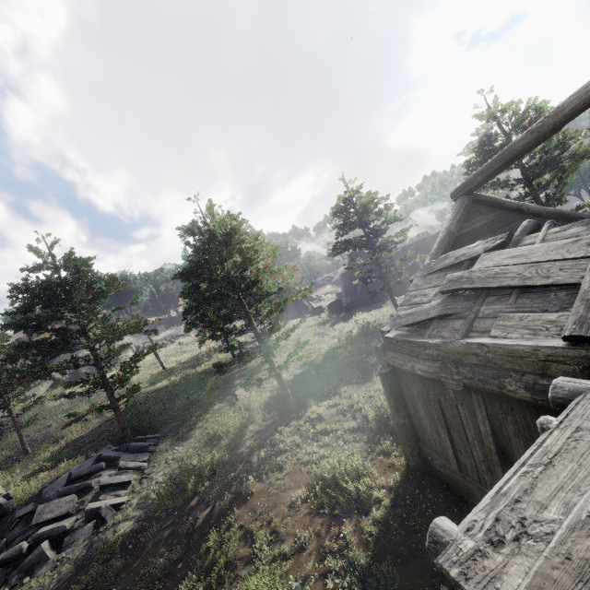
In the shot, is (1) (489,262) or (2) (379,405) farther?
(2) (379,405)

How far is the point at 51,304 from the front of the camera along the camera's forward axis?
14102mm

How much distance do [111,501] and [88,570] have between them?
238cm

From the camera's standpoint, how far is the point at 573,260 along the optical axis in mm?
4027

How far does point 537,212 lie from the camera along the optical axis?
908cm

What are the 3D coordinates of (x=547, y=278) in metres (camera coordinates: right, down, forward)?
(3.55, -0.23, 4.15)

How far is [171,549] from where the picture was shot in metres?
7.91

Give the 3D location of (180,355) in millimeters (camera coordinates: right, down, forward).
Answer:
(-14347, 7548, 36875)

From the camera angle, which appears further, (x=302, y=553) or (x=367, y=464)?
(x=367, y=464)

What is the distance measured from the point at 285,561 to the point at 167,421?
1239 centimetres

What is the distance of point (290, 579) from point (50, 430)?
24.7m

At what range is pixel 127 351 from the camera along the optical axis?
4466cm

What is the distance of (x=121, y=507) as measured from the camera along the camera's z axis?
410 inches

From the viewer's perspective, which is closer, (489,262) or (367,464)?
(489,262)

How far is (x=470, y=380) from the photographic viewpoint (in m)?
4.73

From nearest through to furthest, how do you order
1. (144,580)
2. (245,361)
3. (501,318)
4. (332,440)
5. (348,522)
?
(501,318) < (348,522) < (144,580) < (332,440) < (245,361)

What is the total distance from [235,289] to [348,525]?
8.20 meters

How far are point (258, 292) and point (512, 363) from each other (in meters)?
9.20

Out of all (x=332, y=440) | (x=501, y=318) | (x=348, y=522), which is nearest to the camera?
(x=501, y=318)

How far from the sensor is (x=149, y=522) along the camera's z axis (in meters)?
9.24

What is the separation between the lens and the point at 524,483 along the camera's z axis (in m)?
2.29

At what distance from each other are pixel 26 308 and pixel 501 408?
56.0 feet

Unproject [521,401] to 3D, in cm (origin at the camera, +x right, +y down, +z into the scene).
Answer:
(312, 147, 407)
